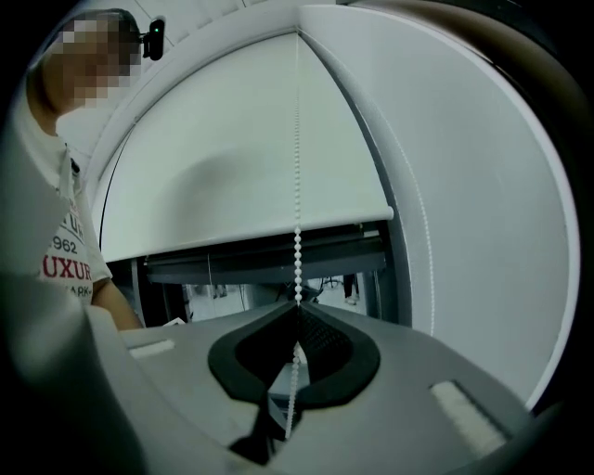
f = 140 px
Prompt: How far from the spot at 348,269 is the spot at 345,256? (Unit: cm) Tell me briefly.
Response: Estimated: 2.9cm.

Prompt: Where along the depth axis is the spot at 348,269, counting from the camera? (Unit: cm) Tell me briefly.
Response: Approximately 28.8cm.

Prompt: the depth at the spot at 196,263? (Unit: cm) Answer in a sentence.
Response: The spot at 196,263 sits about 35.2cm away.

